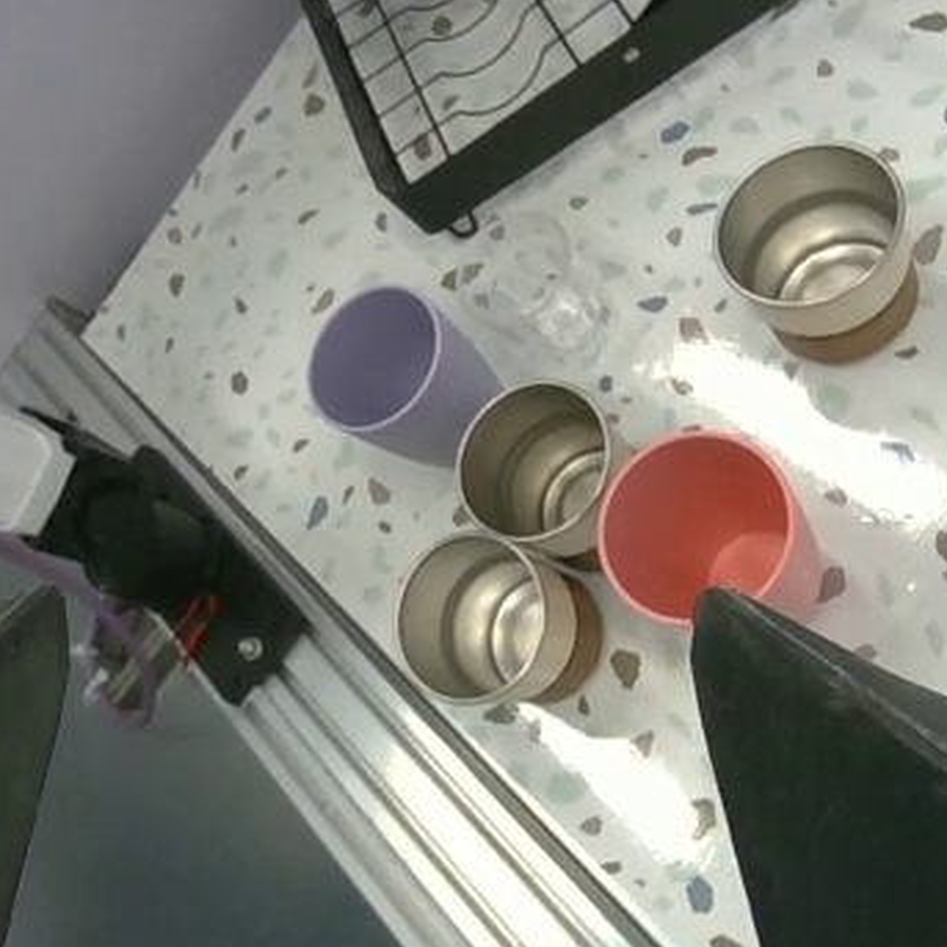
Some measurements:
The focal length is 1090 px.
Which is closer to the hand's fingertips, the matte red-pink cup located at (x=699, y=517) or the lavender cup located at (x=379, y=368)? Use a full sentence.
Of the matte red-pink cup located at (x=699, y=517) and the lavender cup located at (x=379, y=368), the manipulator's fingertips sit nearer to the matte red-pink cup.
